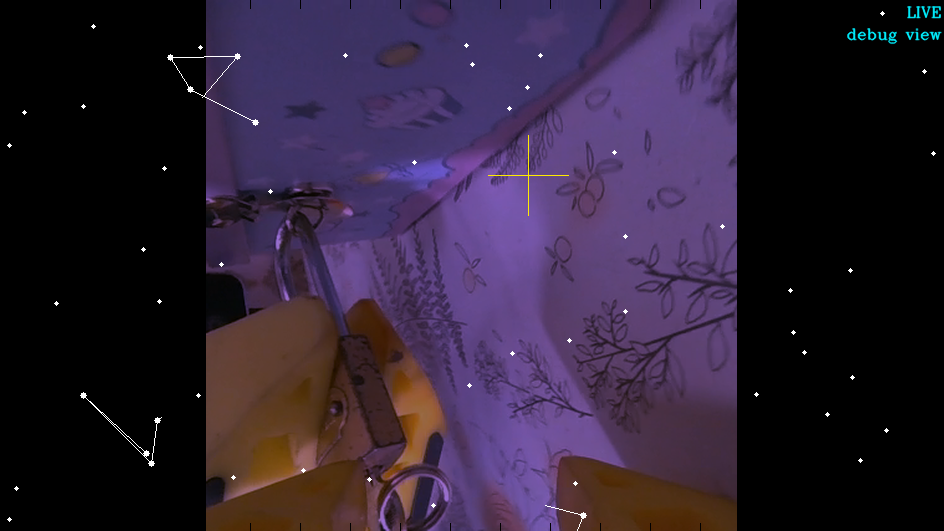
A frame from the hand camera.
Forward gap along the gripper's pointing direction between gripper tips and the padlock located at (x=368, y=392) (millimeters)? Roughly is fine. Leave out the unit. 11
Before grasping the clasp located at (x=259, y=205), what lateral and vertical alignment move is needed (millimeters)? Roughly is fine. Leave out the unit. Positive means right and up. -49, +42
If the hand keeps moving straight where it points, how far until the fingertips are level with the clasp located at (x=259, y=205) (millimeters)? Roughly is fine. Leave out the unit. 47
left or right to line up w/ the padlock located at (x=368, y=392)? left
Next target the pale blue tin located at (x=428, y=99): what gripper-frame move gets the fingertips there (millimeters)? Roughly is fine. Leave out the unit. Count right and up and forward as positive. -6, +67, +22
